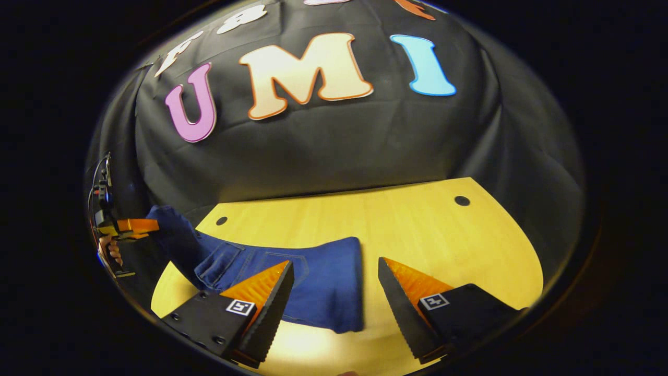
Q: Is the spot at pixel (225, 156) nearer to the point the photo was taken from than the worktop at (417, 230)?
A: No
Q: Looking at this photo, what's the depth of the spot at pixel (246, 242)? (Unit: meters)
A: 0.461
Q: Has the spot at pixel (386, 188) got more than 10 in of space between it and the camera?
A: Yes
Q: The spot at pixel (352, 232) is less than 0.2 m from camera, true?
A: No
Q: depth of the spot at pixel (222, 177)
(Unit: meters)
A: 0.555
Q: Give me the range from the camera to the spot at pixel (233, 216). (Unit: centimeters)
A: 58.6
